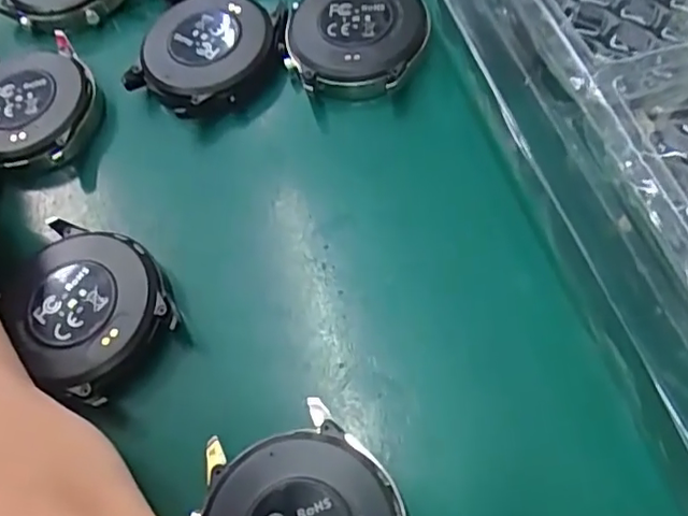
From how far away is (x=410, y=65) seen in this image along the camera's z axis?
190 mm

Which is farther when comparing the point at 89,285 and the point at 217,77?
the point at 217,77

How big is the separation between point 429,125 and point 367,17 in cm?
3.8

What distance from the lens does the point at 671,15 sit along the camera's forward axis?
145 mm

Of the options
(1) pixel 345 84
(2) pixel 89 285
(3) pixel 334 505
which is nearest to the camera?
(3) pixel 334 505

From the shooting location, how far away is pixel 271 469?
143mm

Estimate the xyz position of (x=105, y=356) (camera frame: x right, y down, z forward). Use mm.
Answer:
(-60, 25, 163)

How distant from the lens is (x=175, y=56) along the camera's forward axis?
0.210 m

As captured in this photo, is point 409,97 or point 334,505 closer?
point 334,505

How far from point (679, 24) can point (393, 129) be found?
0.282 ft

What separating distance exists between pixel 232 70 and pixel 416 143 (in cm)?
6.2

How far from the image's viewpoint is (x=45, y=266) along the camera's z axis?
179 millimetres

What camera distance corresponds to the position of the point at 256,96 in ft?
0.653

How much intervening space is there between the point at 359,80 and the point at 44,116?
0.328 feet

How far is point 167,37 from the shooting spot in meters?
0.213

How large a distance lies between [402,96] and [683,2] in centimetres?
7.9

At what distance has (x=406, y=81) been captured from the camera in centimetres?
19.2

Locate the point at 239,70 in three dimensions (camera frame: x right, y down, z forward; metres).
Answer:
(-0.032, -0.058, 0.198)

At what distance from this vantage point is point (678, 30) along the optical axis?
14.4 centimetres

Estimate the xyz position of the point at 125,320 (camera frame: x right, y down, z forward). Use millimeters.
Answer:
(-56, 16, 165)

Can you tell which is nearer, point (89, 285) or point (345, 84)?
point (89, 285)

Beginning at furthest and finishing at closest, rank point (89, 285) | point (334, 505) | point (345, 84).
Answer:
point (345, 84), point (89, 285), point (334, 505)
